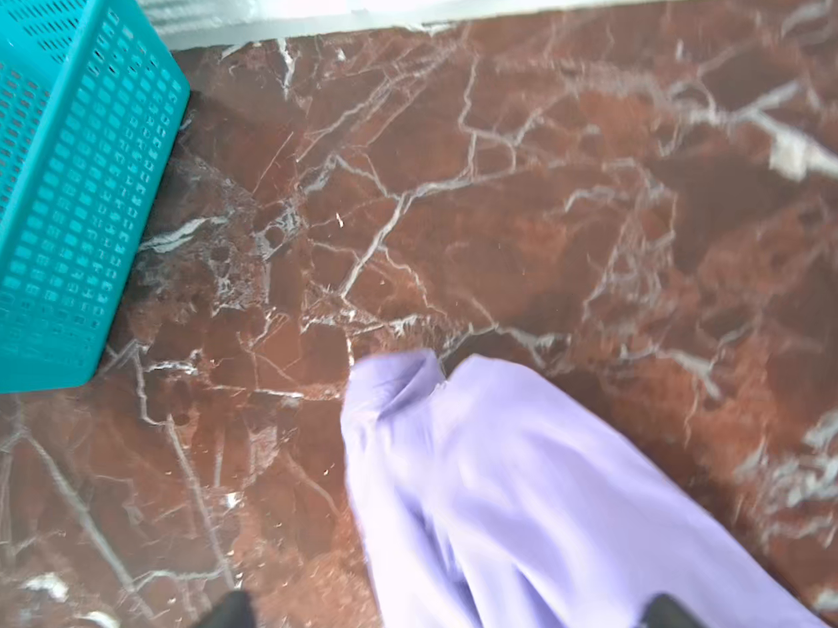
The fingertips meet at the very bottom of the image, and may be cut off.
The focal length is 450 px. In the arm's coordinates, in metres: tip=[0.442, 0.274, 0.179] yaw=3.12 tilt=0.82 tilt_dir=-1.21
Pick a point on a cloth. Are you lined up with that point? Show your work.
Cloth: pixel (511, 506)
Spot straight below the gripper: (539, 546)
Error right in the picture ≈ -0.013 m
Error up in the picture ≈ 0.017 m
Picture right, in the arm's axes = (cos(yaw), sin(yaw)) = (cos(3.12), sin(3.12)) = (-1.000, 0.022)
Picture up, in the arm's axes = (-sin(yaw), cos(yaw)) = (-0.022, -1.000)
Move = error right · picture right + error up · picture up = -0.013 · (-1.000, 0.022) + 0.017 · (-0.022, -1.000) = (0.013, -0.017) m
Target = tip + move = (0.442, 0.274) + (0.013, -0.017) = (0.455, 0.257) m
Distance to move = √(0.013² + (-0.017)²) = 0.021 m
Lined up (within 0.02 m)? 0.021 ≥ 0.02, so no
